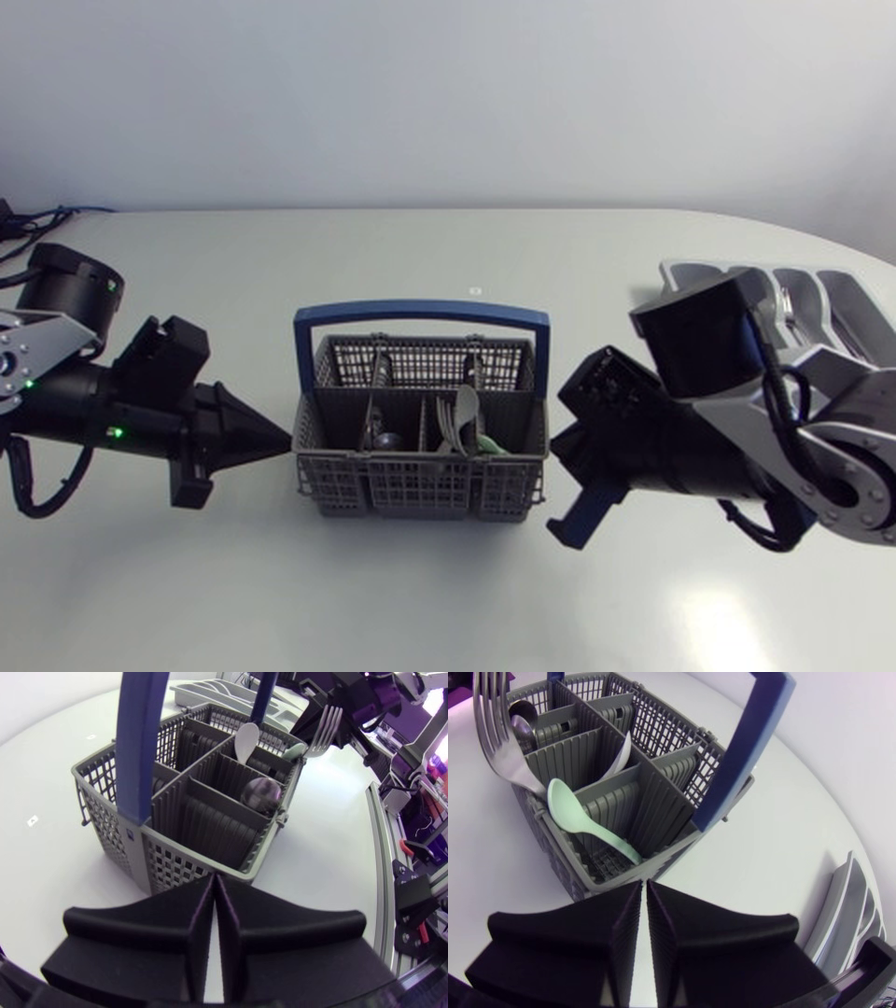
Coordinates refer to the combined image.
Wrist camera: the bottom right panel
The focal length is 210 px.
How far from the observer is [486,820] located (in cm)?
17.9

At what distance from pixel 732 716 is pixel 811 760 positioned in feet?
0.918

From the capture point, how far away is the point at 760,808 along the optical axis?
1.106 feet

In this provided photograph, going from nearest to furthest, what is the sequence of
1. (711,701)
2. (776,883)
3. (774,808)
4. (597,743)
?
(597,743) < (776,883) < (774,808) < (711,701)

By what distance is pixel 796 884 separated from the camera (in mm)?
290

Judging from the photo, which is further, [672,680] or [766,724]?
[672,680]

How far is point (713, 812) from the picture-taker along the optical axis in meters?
0.111

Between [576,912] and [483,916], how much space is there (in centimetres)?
18.1

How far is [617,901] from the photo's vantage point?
7.6cm

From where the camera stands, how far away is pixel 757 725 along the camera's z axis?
0.068 meters

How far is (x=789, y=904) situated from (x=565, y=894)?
0.952 feet

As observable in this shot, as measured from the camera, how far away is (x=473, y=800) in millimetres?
179

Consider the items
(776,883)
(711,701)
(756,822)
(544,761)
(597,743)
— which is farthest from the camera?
(711,701)

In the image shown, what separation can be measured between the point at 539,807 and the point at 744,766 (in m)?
0.106

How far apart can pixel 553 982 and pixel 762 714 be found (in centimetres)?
10.3

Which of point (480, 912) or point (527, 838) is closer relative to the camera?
point (480, 912)

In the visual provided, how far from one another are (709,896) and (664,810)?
127mm

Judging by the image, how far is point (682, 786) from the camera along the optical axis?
20.4 centimetres

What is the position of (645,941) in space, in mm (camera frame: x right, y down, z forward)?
(-24, 99, 189)

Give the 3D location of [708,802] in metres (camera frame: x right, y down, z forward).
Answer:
(0.020, -0.020, 0.110)

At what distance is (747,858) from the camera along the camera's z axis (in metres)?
0.277

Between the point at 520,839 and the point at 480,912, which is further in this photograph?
the point at 520,839

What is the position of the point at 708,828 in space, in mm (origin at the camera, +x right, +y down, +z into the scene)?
(22, -7, 126)
